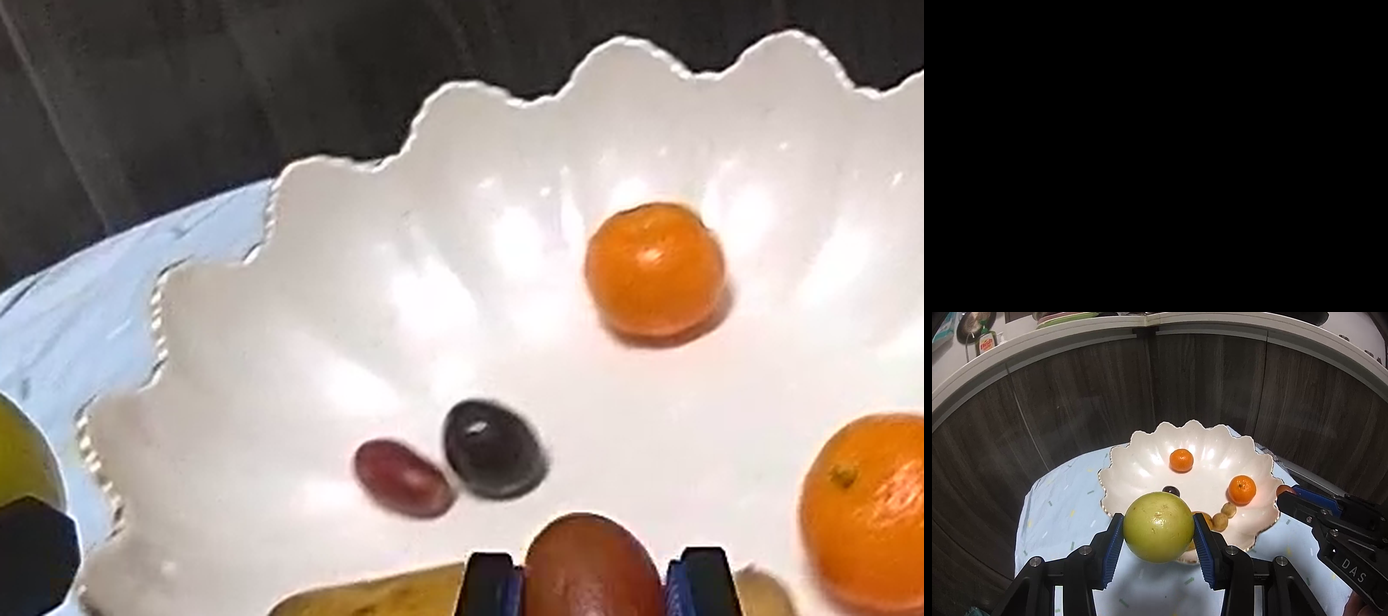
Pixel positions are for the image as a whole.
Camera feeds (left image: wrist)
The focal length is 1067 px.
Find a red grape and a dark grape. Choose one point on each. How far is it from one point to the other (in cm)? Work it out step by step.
Red grape: pixel (399, 481), depth: about 29.9 cm
Dark grape: pixel (494, 449), depth: about 29.3 cm
Gap across the image: about 3.0 cm
Depth gap = 29.9 - 29.3 = 0.6 cm
Total distance = sqrt(gap across the image^2 + depth gap^2) = sqrt(3.0^2 + 0.6^2) = 3.1 cm
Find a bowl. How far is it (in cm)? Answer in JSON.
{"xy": [301, 290], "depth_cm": 34.7}
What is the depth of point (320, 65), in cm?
55.8
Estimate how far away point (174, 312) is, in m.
0.313
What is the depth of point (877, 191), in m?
0.325
